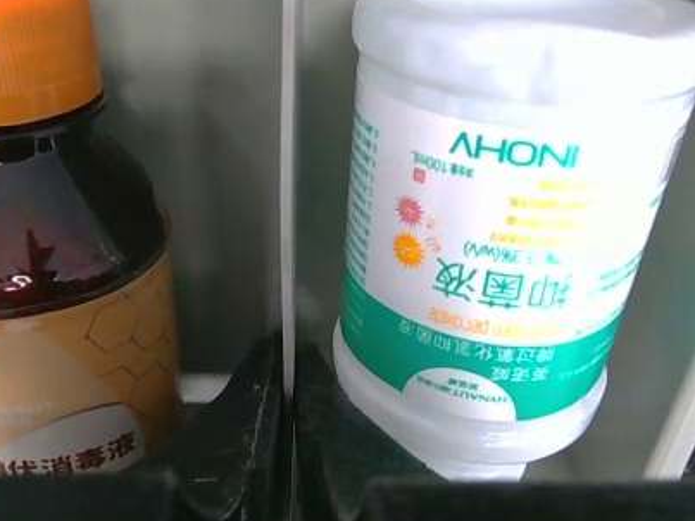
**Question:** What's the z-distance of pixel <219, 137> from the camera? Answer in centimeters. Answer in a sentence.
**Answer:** The estimated depth of pixel <219, 137> from the camera is 16.0 cm.

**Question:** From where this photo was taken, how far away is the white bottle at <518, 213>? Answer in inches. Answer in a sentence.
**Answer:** Along the camera's viewing axis, the white bottle at <518, 213> is 4.4 in out.

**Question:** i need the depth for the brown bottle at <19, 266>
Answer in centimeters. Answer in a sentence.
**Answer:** The depth of the brown bottle at <19, 266> is 11.0 cm.

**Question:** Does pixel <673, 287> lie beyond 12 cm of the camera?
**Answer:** Yes.

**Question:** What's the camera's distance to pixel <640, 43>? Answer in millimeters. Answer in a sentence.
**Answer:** The z-distance from the camera to pixel <640, 43> is 101 mm.

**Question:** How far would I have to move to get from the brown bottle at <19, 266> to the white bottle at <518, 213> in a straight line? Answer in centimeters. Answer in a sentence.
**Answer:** The straight-line distance between the brown bottle at <19, 266> and the white bottle at <518, 213> is 8.3 cm.

